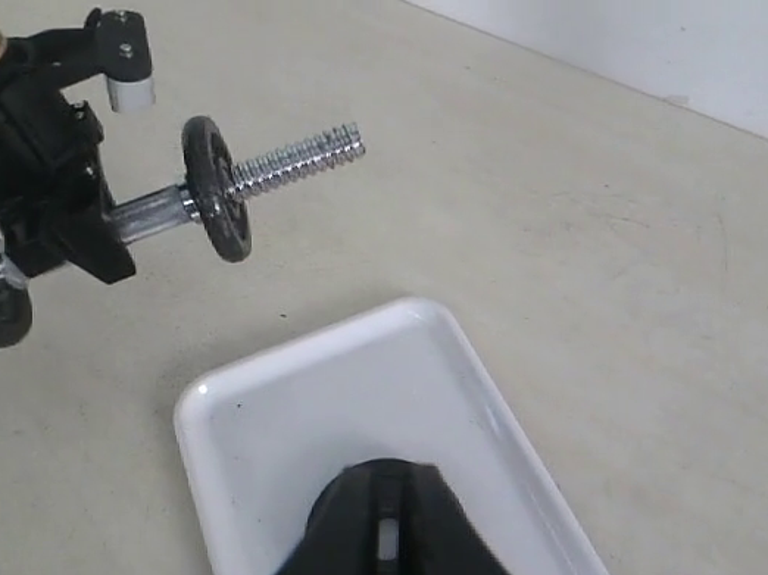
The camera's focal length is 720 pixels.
1. From the fingertips, how would one move along the gripper's axes to arrive at the black disc at (211,183)?
A) 88 mm to the left, 10 mm up, 267 mm forward
B) 88 mm to the right, 10 mm up, 267 mm forward
A
